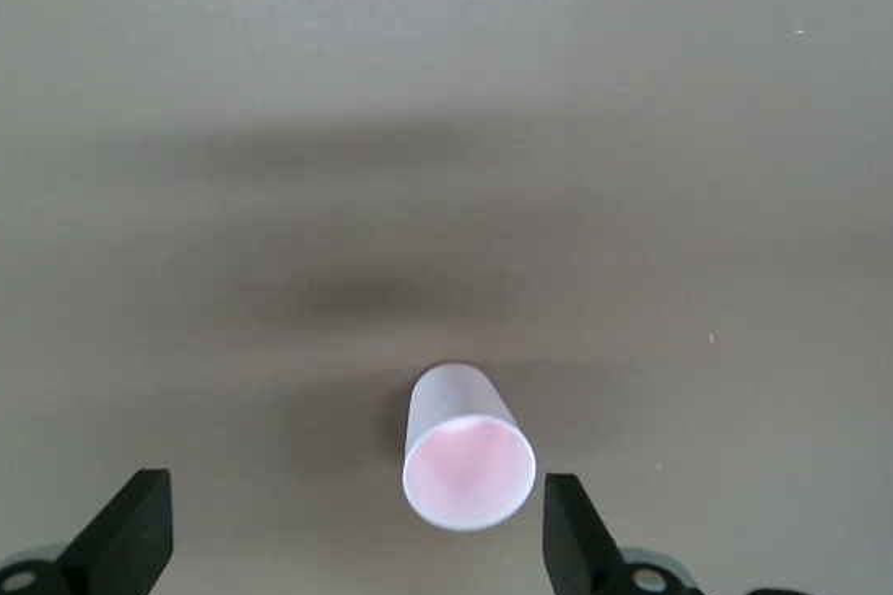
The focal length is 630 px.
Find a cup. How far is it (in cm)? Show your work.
Pixel: (487, 483)
Edges: (463, 530), (479, 371)
Apparent size = √((479 - 463)² + (530 - 371)²) = 160 px
Actual size ≈ 9.6 cm
Depth = focal length · actual size / apparent size = 630 · 9.6 / 160 = 37.8 cm
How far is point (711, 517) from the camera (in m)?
0.474
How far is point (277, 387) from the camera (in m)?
0.418
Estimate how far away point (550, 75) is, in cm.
36.7
